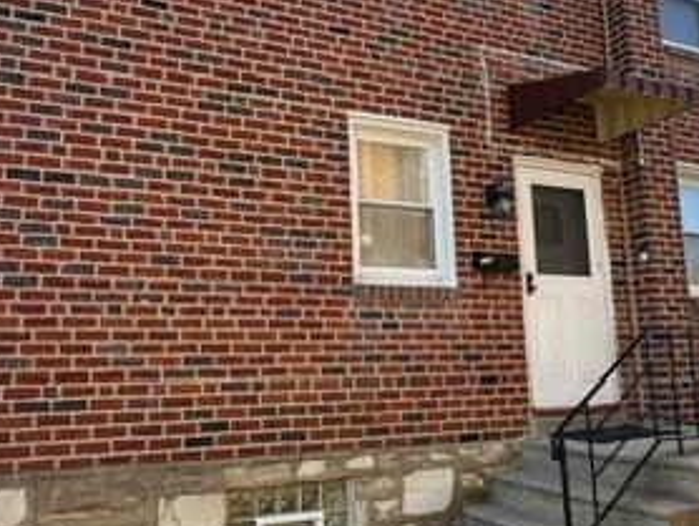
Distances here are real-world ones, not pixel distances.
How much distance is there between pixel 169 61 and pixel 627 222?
4.39 metres

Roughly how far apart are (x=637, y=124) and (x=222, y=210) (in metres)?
3.83

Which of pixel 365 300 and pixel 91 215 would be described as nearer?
pixel 91 215

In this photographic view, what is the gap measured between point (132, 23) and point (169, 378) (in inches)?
96.2

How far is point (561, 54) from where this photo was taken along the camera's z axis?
6.45 metres

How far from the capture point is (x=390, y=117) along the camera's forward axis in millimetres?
5361

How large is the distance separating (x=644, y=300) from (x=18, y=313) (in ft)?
17.2

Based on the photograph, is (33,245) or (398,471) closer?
(33,245)

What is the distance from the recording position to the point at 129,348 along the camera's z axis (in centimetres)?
414

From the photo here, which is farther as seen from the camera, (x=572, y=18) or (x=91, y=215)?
(x=572, y=18)

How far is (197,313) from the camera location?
14.3 feet

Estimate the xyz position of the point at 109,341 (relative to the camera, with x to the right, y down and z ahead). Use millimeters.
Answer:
(-1525, 498, 4087)

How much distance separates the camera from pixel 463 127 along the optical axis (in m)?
5.67

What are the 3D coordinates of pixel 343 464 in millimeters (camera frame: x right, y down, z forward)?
(-59, 1421, 4606)

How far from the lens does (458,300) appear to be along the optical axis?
5342 mm

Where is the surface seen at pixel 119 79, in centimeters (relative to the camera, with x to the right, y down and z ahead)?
(-156, -123, 442)

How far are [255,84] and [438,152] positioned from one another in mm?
1652

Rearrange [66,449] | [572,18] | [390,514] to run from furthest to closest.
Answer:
[572,18] → [390,514] → [66,449]

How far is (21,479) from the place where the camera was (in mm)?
3692

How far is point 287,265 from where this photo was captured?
4720mm

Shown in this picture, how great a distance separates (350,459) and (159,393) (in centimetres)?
142

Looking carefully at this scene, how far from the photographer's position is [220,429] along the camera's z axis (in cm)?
429

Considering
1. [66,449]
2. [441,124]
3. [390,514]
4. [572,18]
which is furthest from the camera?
[572,18]
